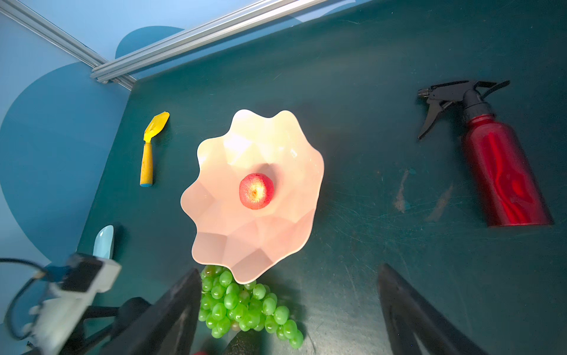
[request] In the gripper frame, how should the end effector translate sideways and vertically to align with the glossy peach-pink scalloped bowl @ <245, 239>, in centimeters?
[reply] 6.1 centimeters left / 16.2 centimeters down.
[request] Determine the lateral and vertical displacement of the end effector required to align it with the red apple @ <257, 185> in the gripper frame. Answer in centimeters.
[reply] 3.9 centimeters left / 8.1 centimeters down.
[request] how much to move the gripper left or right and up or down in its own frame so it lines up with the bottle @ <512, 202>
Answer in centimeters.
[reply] 23.6 centimeters right / 3.3 centimeters down.
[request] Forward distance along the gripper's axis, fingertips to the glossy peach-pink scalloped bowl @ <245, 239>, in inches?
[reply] 7.3 inches.
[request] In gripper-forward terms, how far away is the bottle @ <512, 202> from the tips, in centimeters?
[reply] 10.1 centimeters.
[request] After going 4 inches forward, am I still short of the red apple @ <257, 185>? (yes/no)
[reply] Yes.
